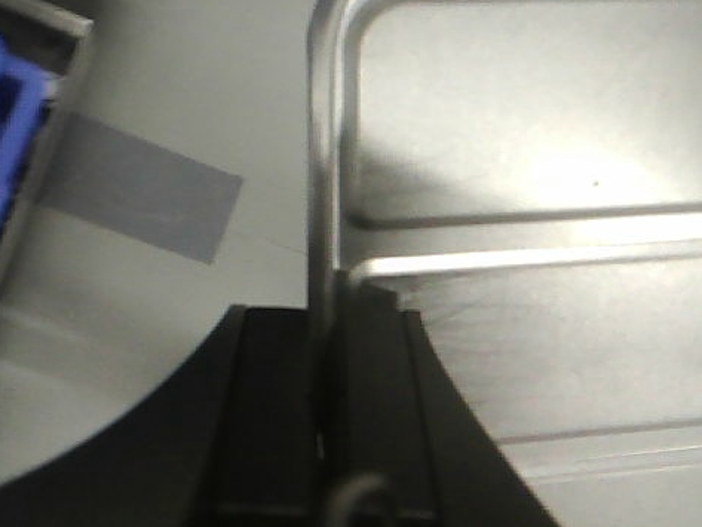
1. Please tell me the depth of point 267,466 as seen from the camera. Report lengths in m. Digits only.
0.084
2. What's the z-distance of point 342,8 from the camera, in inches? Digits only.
5.3
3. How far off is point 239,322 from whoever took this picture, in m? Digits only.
0.112
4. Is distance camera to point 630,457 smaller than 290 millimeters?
Yes
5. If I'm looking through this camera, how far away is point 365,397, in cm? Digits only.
9.5
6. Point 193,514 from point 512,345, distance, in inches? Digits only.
4.4
